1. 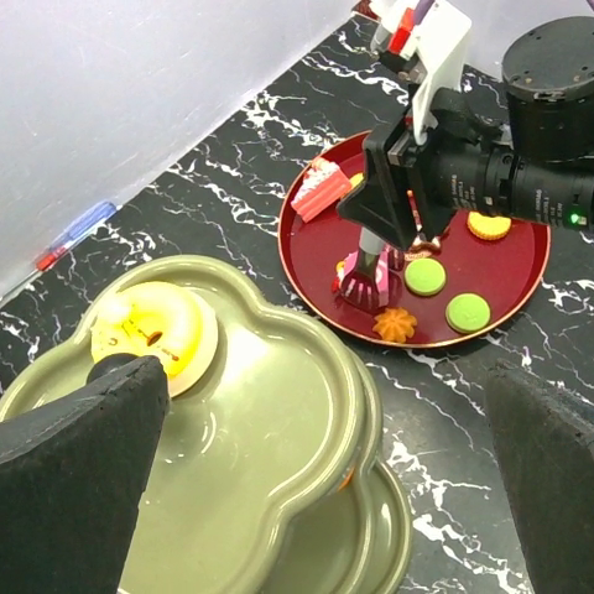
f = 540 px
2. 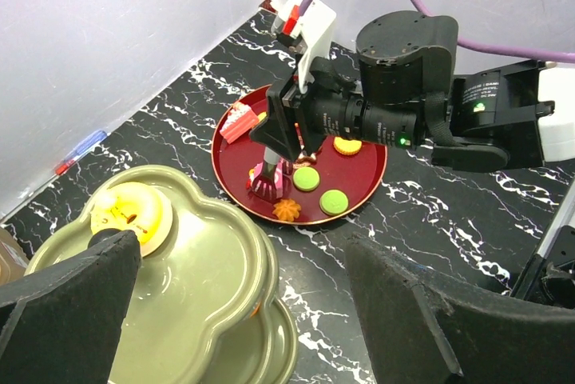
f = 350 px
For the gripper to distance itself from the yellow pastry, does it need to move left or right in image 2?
right
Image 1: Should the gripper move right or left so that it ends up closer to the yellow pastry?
left
